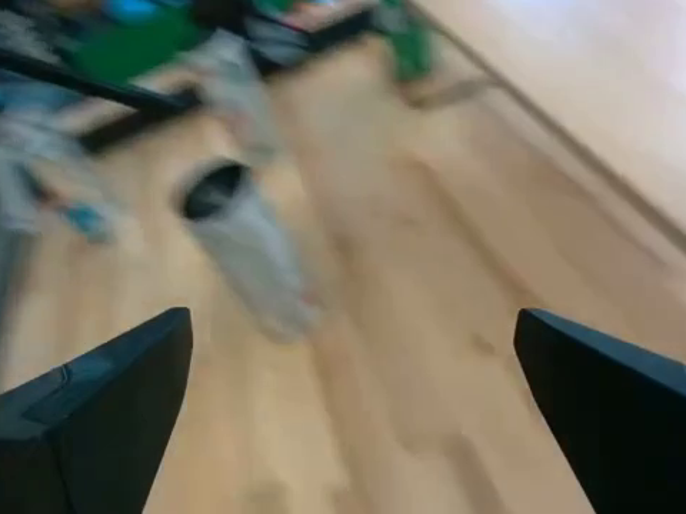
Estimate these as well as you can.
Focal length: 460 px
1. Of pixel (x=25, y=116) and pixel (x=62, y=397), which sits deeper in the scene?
pixel (x=25, y=116)
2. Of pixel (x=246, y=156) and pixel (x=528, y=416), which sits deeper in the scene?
pixel (x=246, y=156)
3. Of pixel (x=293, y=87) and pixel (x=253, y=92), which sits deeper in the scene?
pixel (x=293, y=87)
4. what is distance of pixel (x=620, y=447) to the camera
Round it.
8cm
